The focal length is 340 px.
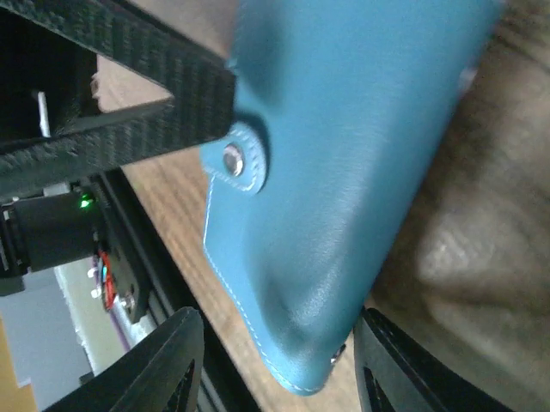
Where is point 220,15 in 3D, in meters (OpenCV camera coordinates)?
(-0.020, -0.073, 0.128)

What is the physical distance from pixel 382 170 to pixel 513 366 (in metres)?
0.06

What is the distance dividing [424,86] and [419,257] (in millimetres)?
46

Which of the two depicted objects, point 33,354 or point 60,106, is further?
point 33,354

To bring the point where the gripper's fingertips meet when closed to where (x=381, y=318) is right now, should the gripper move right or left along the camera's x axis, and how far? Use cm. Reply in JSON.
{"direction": "right", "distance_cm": 2.5}

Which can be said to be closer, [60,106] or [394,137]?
[394,137]

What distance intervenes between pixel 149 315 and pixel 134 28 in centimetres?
25.7

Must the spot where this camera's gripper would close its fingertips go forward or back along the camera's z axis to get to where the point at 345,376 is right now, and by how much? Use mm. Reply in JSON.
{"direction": "forward", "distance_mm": 23}

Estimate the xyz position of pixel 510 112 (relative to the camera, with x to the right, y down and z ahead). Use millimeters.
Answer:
(48, -19, 66)

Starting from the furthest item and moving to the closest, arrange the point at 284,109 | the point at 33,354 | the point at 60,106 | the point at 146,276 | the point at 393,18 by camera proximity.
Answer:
the point at 33,354 → the point at 146,276 → the point at 60,106 → the point at 284,109 → the point at 393,18

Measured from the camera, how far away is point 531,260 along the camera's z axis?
0.07 m

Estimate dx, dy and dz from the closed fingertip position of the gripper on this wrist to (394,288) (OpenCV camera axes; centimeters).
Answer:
(3.3, -1.1, 0.0)

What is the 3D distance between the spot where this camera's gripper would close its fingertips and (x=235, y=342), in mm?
92

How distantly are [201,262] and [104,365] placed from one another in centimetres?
46.2

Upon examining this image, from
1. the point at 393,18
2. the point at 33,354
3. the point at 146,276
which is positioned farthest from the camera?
the point at 33,354

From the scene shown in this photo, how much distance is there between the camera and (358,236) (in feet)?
0.24

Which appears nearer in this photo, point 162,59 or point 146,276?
point 162,59

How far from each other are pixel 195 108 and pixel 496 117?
65 millimetres

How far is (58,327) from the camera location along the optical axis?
114.32 inches

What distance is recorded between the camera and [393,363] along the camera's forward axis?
69 mm

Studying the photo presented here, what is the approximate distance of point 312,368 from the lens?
92mm

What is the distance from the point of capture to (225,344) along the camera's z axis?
187 millimetres

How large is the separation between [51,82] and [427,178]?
0.13 m

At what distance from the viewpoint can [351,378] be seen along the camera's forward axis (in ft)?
0.38

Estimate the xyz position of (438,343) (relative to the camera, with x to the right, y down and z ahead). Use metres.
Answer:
(0.044, 0.037, 0.089)

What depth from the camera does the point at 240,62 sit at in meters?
0.10

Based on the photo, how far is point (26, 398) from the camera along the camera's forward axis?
2.63 metres
